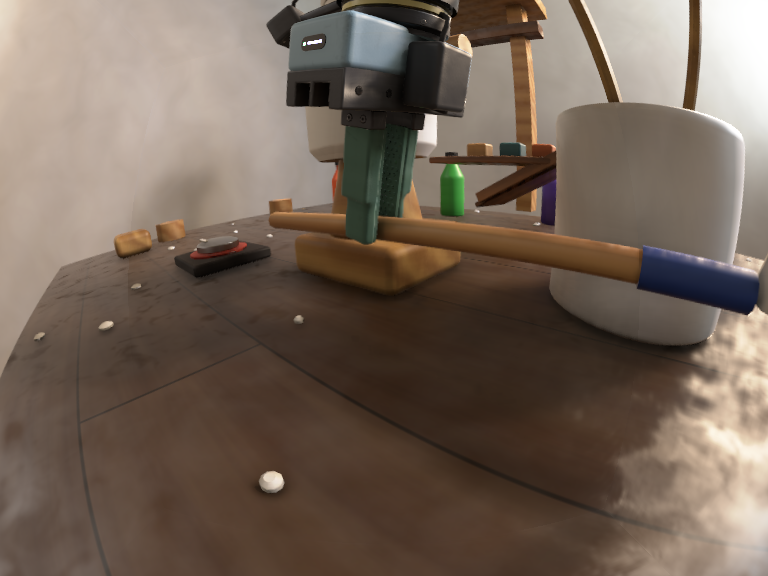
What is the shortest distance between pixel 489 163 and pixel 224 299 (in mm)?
461

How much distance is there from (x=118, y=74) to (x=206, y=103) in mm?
657

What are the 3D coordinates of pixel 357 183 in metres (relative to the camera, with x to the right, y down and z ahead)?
(-0.015, -0.061, 0.183)

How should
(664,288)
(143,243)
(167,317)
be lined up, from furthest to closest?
(143,243) > (167,317) > (664,288)

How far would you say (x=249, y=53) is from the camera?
5.838 feet

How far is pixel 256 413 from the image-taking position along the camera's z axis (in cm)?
14.7

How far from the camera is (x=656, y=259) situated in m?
0.103

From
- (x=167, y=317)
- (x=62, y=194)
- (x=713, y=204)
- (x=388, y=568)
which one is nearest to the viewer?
(x=388, y=568)

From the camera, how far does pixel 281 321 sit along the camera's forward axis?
250 millimetres

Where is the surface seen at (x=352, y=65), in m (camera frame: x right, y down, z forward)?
(-0.014, -0.096, 0.118)

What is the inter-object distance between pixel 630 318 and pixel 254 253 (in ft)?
1.426

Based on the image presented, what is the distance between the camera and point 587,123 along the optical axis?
0.172 m

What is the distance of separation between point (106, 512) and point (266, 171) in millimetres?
2419

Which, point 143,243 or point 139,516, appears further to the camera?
point 143,243

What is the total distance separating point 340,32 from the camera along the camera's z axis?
0.356 feet

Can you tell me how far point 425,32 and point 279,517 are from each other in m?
0.225

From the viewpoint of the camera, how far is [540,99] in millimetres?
1476

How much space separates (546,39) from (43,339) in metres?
2.232

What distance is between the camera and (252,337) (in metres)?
0.225

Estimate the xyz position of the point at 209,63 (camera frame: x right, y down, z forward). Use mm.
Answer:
(-1168, -1503, 1595)

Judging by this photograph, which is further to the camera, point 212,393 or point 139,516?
point 212,393

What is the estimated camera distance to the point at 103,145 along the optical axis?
4.124ft

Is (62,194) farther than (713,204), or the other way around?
(62,194)
